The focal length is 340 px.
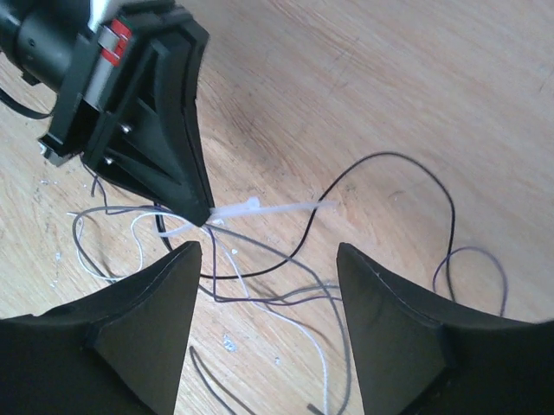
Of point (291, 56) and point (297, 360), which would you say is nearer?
point (297, 360)

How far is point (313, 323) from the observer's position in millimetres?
310

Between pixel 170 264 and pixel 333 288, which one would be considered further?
pixel 333 288

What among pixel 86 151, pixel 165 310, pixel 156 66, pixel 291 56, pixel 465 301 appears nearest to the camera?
pixel 165 310

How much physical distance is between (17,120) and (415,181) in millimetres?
417

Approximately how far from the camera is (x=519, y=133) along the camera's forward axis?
0.310m

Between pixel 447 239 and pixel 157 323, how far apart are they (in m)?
0.281

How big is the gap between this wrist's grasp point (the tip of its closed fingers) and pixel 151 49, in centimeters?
11.0

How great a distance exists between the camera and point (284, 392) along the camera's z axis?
0.305 metres

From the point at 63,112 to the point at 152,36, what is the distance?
63 millimetres

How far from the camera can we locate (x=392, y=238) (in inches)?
12.26

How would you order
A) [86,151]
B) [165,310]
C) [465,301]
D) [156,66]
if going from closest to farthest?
[165,310] → [156,66] → [86,151] → [465,301]

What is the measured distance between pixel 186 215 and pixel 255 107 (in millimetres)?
153

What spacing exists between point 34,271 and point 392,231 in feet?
1.168

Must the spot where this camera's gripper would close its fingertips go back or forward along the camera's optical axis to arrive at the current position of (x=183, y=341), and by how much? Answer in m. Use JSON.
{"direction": "back", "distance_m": 0.026}

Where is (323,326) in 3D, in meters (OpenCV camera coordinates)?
(0.040, 0.106, 0.308)

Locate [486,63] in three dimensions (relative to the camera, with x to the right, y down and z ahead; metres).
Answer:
(0.198, -0.139, 0.320)

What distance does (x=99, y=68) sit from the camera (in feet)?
0.528

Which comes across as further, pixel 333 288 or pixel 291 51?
pixel 291 51

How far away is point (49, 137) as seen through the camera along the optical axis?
185 mm

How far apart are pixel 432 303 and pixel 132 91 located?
6.58 inches

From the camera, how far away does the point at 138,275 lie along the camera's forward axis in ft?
0.335

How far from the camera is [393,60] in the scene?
0.330 m

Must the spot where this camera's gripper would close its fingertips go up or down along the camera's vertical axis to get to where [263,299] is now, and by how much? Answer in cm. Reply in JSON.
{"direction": "down", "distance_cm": 6.4}

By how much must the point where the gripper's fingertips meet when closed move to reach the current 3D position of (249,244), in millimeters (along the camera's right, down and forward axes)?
(-22, 15, 174)

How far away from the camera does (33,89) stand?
0.365 m

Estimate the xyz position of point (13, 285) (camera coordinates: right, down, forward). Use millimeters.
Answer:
(-269, 77, 341)
